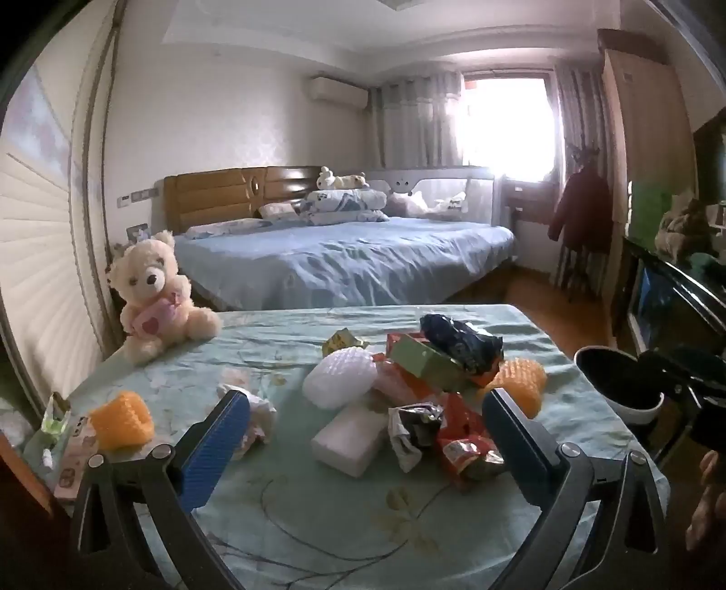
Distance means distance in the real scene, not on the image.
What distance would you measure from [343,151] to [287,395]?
3.33 m

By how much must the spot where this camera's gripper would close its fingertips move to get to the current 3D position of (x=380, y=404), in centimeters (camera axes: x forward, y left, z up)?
(13.1, -1.2, -5.5)

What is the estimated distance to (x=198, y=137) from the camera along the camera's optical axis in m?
1.74

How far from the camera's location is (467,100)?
85.97 inches

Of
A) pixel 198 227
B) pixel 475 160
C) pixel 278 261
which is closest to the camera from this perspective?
pixel 278 261

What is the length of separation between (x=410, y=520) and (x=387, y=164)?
134.99 inches

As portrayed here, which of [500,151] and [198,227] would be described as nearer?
[198,227]

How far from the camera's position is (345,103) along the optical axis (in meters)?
2.66

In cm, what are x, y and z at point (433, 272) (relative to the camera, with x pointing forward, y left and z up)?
(89.2, -21.2, 12.7)

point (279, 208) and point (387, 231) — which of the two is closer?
point (387, 231)

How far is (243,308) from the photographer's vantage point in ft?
2.46

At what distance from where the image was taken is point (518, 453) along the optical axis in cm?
7.1

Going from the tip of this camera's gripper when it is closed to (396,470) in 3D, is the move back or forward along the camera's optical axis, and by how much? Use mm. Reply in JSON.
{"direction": "forward", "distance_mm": 88}

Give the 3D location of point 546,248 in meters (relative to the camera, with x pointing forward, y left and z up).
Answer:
(2.229, -1.693, 0.596)

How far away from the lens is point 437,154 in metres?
2.55

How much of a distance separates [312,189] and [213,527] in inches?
118.33

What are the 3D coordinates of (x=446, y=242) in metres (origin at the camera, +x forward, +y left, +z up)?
(1.068, -0.313, 0.278)

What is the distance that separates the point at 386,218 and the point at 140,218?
77.19 inches

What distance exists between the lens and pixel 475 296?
1333 millimetres

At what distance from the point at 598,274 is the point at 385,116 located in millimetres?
2875

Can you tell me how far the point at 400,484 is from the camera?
0.20 metres

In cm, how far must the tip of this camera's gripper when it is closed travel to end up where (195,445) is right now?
8.3

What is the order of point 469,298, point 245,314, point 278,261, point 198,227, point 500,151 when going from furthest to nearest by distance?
point 500,151, point 198,227, point 469,298, point 278,261, point 245,314

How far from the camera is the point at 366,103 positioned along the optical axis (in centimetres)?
278.0

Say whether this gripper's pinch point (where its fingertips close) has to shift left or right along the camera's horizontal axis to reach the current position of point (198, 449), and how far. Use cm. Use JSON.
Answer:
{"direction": "left", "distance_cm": 4.9}

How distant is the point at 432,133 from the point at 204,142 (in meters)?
2.26

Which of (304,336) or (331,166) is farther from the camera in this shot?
(331,166)
